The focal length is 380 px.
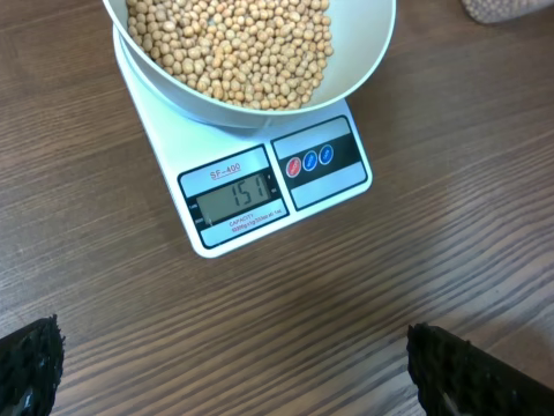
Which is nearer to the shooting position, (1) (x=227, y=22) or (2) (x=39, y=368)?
(2) (x=39, y=368)

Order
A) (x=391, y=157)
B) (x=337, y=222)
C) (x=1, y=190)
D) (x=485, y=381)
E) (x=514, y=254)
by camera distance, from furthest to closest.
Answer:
(x=514, y=254)
(x=391, y=157)
(x=337, y=222)
(x=1, y=190)
(x=485, y=381)

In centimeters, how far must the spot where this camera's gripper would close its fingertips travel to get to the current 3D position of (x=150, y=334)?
17.8

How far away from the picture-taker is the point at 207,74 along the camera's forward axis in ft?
0.742

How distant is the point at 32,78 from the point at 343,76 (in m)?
0.212

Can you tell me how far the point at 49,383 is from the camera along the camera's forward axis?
0.085 m

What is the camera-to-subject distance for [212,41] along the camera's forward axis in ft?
0.773

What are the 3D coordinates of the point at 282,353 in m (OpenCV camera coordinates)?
(0.003, 0.106, 0.274)

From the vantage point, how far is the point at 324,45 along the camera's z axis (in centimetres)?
26.2

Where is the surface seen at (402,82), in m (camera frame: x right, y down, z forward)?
(0.111, -0.112, 0.345)

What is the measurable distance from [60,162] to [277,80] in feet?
0.515

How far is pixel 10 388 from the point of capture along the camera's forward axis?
7.2 centimetres

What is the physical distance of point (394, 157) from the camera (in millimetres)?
330

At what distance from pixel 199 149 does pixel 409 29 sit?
0.784 ft

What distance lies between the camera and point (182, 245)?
10.33 inches

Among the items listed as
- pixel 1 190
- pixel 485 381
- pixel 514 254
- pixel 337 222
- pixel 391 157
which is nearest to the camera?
pixel 485 381

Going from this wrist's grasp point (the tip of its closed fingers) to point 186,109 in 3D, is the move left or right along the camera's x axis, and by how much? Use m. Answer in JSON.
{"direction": "left", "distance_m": 0.042}

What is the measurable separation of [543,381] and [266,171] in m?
0.306

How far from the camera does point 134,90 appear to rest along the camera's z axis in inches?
9.68

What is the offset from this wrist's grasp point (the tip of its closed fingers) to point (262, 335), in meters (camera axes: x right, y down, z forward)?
(-0.002, 0.059, 0.177)

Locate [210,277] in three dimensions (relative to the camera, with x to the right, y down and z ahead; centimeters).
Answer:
(-4.8, 5.0, 26.5)

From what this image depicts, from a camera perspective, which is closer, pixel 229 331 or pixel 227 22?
pixel 227 22

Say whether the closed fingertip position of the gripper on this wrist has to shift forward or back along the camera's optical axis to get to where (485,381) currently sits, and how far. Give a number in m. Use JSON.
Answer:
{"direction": "back", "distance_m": 0.021}

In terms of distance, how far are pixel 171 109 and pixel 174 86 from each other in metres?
0.078

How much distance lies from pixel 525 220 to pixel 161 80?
13.72 inches

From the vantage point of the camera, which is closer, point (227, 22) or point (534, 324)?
point (227, 22)

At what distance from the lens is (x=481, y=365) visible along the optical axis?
0.249 feet
